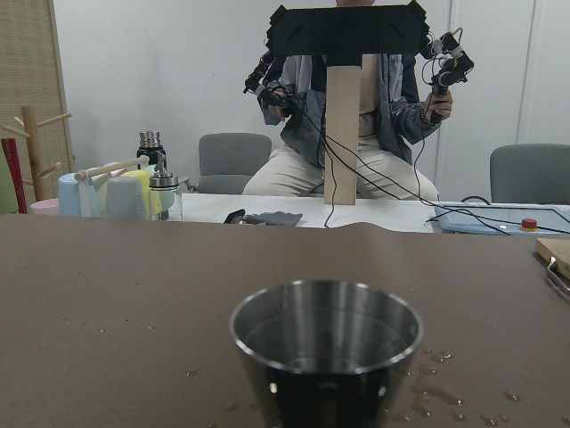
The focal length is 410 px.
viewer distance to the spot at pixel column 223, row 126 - 257 cm
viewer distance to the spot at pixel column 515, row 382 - 29 cm
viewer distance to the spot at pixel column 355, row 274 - 47 cm
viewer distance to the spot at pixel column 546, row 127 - 232 cm
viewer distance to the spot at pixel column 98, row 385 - 29 cm
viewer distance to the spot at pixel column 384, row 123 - 157 cm
